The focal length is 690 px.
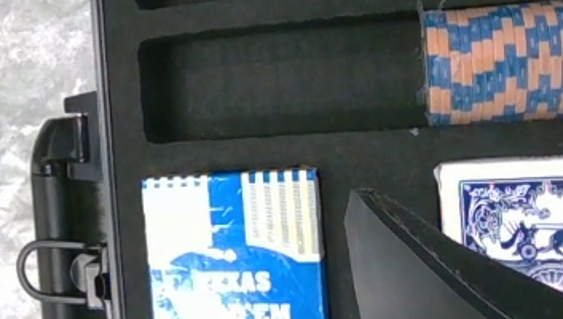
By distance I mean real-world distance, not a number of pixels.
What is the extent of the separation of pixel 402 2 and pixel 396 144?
0.05 metres

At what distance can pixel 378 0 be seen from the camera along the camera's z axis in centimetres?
24.7

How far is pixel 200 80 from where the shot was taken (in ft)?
0.92

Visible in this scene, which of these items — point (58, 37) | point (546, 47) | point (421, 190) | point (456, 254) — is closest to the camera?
point (456, 254)

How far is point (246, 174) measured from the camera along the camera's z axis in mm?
252

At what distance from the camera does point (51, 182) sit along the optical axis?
30.5 centimetres

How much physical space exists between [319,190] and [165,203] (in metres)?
0.06

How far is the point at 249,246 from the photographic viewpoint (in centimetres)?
25.4

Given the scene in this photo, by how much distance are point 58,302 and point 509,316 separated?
0.854ft

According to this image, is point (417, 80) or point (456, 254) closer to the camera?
point (456, 254)

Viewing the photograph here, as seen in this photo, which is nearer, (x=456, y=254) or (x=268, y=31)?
(x=456, y=254)

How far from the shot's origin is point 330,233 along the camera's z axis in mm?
256

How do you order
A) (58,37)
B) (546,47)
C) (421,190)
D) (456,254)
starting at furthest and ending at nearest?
(58,37) > (421,190) > (546,47) > (456,254)

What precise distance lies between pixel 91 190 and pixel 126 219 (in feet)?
0.18

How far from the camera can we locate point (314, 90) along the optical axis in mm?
274

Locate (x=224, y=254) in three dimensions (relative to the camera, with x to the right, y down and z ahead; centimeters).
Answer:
(-2.2, 3.4, 25.6)

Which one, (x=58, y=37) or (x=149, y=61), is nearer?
(x=149, y=61)

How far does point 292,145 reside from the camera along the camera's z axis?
256 mm

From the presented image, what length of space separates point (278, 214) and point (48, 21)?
0.518 ft

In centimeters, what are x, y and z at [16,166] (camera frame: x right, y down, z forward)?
(-13.2, 0.4, 33.2)

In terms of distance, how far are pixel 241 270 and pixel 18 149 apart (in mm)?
146

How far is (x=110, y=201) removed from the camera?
0.27 metres

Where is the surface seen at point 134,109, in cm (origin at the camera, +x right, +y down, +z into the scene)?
(-5.7, -1.9, 26.4)
